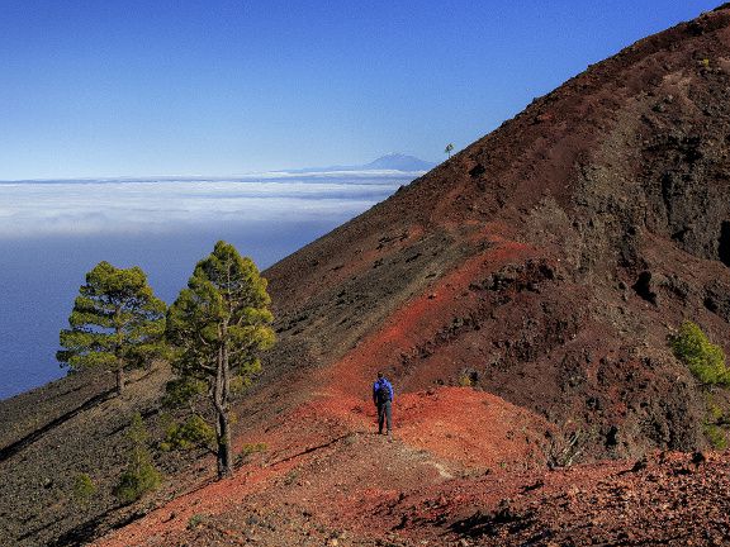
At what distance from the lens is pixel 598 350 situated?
34691mm

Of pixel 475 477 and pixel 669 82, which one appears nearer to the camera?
pixel 475 477

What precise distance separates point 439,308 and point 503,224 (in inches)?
441

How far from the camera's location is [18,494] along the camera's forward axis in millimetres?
39409

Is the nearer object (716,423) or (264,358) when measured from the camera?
(716,423)

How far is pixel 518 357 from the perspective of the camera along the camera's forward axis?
34.7m

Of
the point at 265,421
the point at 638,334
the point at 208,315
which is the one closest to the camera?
the point at 208,315

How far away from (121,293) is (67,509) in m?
20.4

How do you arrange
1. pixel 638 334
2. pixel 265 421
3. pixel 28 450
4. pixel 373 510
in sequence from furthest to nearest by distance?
pixel 28 450 > pixel 638 334 > pixel 265 421 > pixel 373 510

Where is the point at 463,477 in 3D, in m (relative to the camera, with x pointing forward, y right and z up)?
(20.40, 2.79, -5.89)

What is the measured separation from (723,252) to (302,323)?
26.9 meters

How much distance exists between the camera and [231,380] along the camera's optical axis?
26.2 metres

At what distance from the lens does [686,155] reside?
5079 centimetres

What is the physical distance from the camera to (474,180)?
2156 inches

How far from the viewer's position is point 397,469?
20.7 m

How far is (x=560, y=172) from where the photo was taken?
166 ft

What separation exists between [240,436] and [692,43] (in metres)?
51.3

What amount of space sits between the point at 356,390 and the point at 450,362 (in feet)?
16.7

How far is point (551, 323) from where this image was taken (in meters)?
36.4

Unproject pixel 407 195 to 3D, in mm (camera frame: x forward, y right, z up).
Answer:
(64823, 3737, 7016)

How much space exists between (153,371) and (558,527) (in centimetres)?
4651

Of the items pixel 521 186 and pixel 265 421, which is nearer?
pixel 265 421

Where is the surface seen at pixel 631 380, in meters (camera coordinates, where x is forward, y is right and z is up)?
(32.92, 11.99, -4.88)
